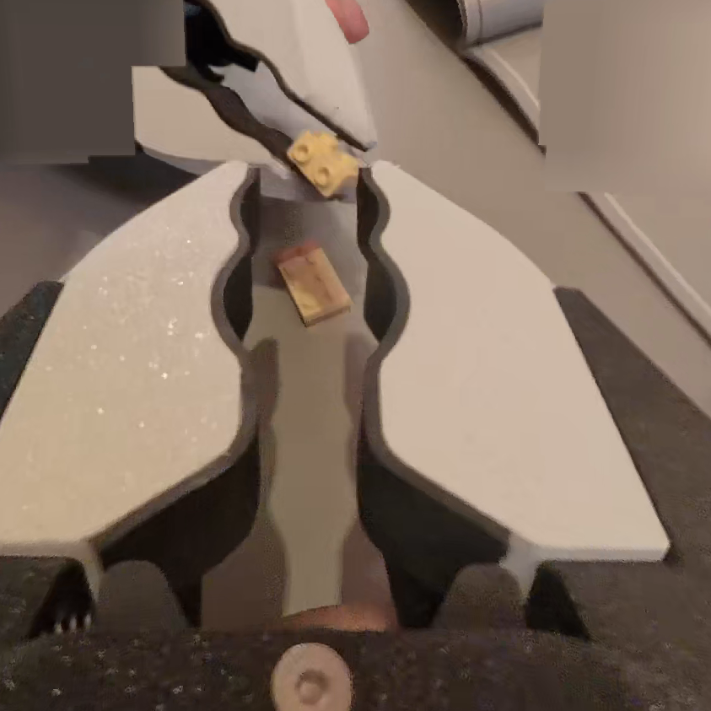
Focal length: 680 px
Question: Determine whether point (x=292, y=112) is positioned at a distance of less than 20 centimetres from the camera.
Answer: No.

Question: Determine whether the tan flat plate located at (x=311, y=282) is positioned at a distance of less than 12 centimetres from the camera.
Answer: No.

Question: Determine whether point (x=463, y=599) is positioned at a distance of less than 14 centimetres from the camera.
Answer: Yes.

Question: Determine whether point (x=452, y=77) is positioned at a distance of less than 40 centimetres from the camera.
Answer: Yes.

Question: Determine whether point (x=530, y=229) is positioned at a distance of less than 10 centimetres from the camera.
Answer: No.

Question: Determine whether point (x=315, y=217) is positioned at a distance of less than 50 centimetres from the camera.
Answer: Yes.

